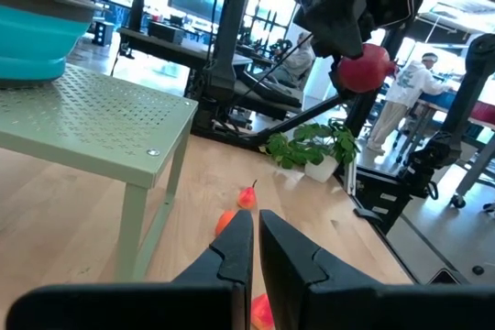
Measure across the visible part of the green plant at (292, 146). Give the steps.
True size ≈ 22.0 cm
Opposite edges: (259, 149), (354, 141)
Size in the image = √((354 − 259)² + (149 − 141)²) = 95 px
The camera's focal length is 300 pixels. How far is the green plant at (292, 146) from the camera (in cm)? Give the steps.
Distance = focal length × true size ÷ size in the image = 300 × 22.0 ÷ 95 = 69.5 cm
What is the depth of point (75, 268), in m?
0.291
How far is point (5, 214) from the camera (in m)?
0.326
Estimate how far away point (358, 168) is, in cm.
82.5
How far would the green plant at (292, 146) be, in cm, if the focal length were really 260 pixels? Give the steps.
Distance = focal length × true size ÷ size in the image = 260 × 22.0 ÷ 95 = 60.2 cm
